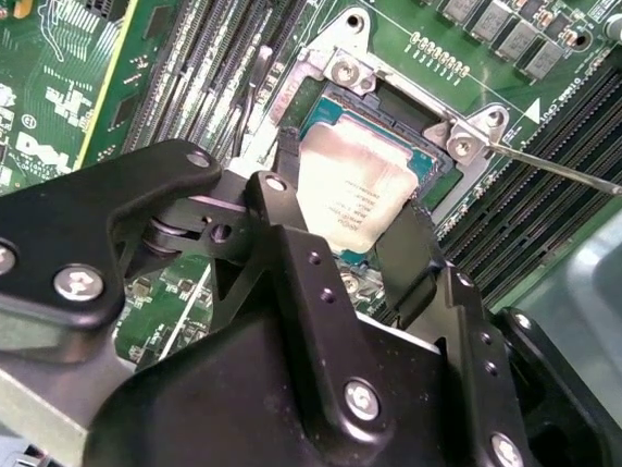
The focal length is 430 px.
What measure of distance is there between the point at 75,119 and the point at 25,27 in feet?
0.102

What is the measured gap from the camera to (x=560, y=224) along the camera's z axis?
6.33 inches

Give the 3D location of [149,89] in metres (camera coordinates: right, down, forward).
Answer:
(-0.053, -0.047, 0.140)

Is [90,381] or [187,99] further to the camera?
[187,99]

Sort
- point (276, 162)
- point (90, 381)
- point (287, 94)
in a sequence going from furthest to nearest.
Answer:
point (287, 94) → point (276, 162) → point (90, 381)

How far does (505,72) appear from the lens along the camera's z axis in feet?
0.441

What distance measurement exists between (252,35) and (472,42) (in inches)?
2.68

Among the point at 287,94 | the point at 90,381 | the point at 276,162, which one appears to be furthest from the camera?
the point at 287,94

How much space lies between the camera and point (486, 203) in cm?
15.8

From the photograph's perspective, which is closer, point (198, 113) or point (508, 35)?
point (508, 35)

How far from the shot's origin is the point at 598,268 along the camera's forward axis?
0.159 m

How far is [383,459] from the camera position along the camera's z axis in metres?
0.064

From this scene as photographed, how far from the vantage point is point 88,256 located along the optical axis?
6.7 cm

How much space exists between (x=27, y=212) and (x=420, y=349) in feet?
0.251

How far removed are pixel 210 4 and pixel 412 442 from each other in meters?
0.127

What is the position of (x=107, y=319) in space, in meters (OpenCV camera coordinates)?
(-0.029, 0.012, 0.062)

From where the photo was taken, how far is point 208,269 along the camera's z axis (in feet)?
0.609

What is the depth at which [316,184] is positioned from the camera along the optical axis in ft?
0.482

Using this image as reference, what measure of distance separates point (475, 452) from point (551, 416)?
3.8 centimetres

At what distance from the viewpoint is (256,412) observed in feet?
0.201

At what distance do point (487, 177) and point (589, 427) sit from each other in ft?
0.294

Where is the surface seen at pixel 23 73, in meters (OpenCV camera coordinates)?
(-0.098, -0.054, 0.144)

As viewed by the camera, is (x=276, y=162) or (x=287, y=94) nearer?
(x=276, y=162)
